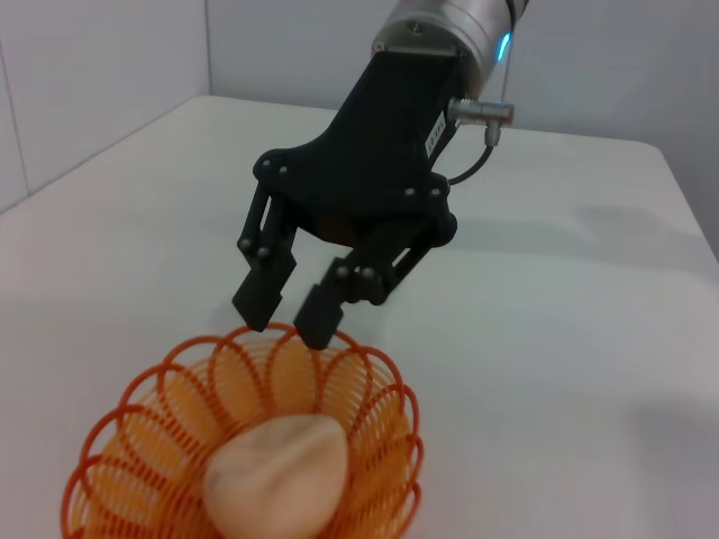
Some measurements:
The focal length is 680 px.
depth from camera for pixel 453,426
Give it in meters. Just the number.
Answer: 0.399
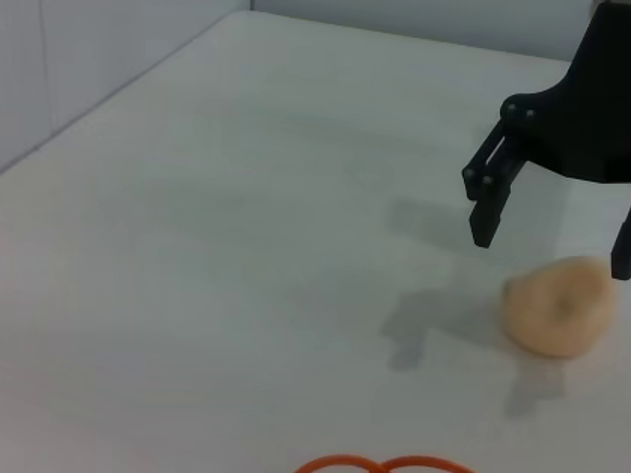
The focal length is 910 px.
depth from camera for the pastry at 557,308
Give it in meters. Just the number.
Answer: 0.506
